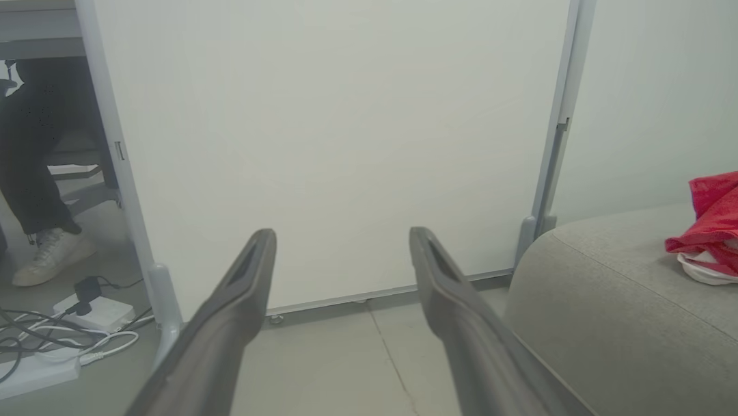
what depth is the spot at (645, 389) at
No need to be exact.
The camera is 44 centimetres from the spot at (645, 389).
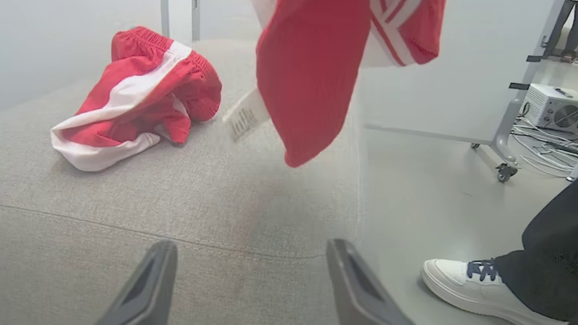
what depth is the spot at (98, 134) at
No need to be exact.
The camera is 33 centimetres from the spot at (98, 134).
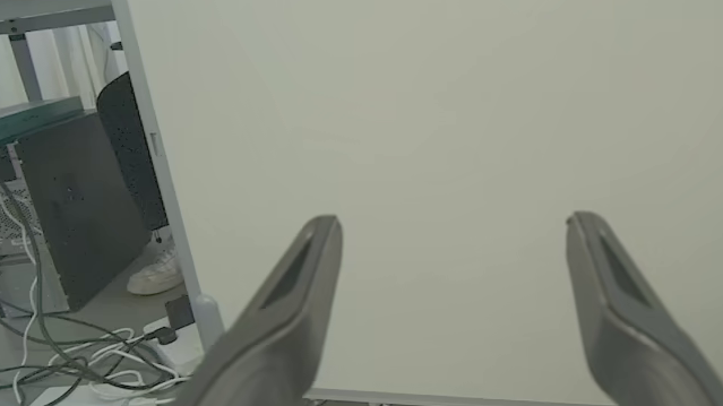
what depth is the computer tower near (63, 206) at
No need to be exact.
The camera is 145 centimetres from the computer tower near (63, 206).
